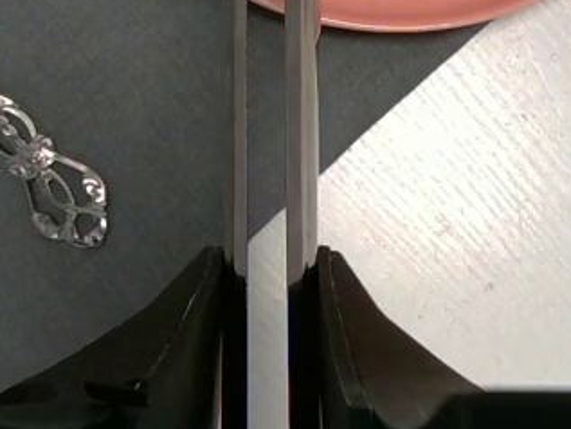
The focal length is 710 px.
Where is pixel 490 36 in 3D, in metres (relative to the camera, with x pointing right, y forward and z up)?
(0.068, 0.228, 0.058)

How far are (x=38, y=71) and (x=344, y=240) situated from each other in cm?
11.2

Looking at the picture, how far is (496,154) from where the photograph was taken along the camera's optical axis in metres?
0.232

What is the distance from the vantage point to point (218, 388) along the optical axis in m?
0.137

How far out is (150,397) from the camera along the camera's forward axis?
0.261ft

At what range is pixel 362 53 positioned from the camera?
0.224 meters

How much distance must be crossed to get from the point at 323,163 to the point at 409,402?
6.26 inches

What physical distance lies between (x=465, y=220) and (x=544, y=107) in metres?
0.046

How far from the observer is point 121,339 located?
97 millimetres

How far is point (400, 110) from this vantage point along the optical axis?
0.753 feet

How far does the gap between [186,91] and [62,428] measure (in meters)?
0.179

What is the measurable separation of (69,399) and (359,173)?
0.167 metres

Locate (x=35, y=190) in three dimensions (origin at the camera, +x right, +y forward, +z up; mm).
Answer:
(-79, 226, 8)

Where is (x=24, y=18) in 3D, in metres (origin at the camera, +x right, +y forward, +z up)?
(-0.082, 0.221, 0.061)

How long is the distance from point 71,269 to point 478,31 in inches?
6.02

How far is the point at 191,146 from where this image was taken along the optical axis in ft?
0.742

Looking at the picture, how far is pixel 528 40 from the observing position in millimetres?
229

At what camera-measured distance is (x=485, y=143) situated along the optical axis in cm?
23.1
